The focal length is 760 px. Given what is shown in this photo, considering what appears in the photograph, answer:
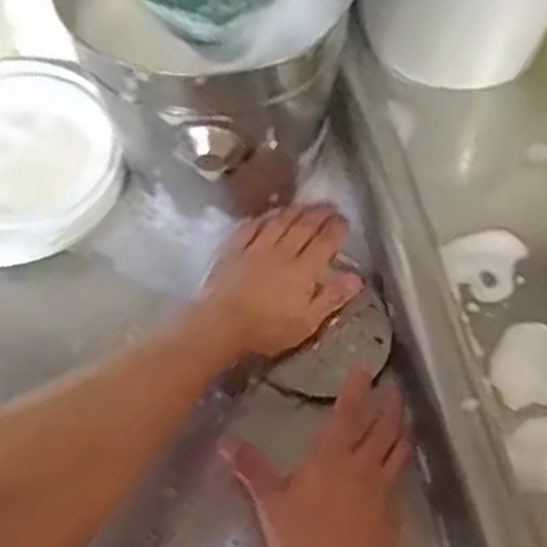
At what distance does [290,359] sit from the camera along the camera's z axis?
57.6 cm

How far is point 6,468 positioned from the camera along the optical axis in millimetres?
373

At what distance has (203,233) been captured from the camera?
0.62 meters

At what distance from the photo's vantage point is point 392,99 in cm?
65.9

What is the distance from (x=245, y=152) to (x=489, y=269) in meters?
0.21

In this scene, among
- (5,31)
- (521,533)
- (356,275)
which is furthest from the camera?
(5,31)

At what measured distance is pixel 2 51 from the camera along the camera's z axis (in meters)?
0.70

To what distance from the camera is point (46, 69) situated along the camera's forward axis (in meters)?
0.68

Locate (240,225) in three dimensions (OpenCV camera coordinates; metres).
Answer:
(-0.026, -0.040, 0.622)

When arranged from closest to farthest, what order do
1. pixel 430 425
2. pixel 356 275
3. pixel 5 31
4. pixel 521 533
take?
1. pixel 521 533
2. pixel 430 425
3. pixel 356 275
4. pixel 5 31

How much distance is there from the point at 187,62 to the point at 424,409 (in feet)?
0.96

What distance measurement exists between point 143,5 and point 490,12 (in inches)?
11.07

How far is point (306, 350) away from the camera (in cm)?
57.7

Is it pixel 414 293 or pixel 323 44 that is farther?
pixel 414 293

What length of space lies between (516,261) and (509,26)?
20.6 centimetres

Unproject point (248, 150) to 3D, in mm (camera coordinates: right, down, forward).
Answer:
(-18, -89, 548)

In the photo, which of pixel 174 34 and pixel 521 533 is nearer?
pixel 521 533

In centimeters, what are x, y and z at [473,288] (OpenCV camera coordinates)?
(15.1, 1.2, 56.7)

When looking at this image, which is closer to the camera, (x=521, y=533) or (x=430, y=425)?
(x=521, y=533)

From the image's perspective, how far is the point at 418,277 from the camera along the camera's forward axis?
56.6 centimetres

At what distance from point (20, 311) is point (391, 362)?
292mm

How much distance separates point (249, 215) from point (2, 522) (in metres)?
0.32

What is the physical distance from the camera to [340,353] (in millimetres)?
573
